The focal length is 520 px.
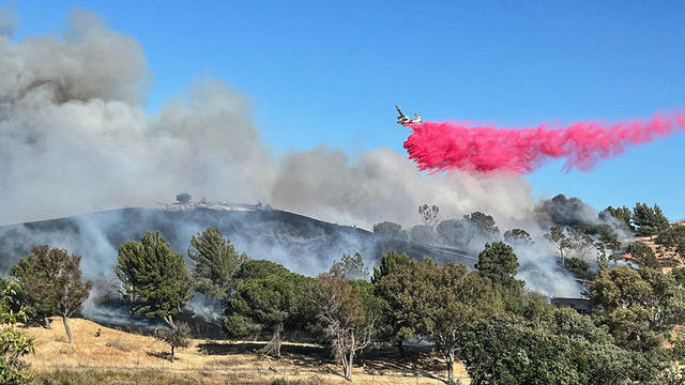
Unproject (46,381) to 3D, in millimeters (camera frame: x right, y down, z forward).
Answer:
(-24528, 15657, 43250)

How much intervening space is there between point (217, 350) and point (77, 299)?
67.5 ft

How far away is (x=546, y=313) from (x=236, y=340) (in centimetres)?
4363

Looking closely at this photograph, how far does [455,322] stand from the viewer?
6075 cm

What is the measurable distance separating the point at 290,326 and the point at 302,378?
1945cm

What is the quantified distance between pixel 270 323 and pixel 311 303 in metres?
7.27

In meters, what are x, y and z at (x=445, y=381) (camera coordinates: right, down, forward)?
(12.10, 22.14, 61.16)

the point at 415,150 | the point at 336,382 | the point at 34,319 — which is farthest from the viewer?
the point at 34,319

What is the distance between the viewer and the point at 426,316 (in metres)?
62.6

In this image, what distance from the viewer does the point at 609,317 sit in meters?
69.0

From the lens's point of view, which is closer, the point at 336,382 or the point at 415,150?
the point at 415,150

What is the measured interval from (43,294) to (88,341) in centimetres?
890

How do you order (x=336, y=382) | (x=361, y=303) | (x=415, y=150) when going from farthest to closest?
(x=361, y=303), (x=336, y=382), (x=415, y=150)

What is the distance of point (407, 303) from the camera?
2474 inches

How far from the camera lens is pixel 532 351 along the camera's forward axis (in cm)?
4547

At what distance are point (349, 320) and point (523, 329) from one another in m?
20.7

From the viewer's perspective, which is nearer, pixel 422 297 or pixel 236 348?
pixel 422 297

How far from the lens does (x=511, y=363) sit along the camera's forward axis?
45406mm

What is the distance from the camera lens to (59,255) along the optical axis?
73562 mm

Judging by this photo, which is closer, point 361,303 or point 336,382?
point 336,382

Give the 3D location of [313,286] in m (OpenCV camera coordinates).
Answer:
(-3.69, 11.74, 65.44)

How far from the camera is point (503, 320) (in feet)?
169

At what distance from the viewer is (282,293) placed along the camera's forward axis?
73938 millimetres
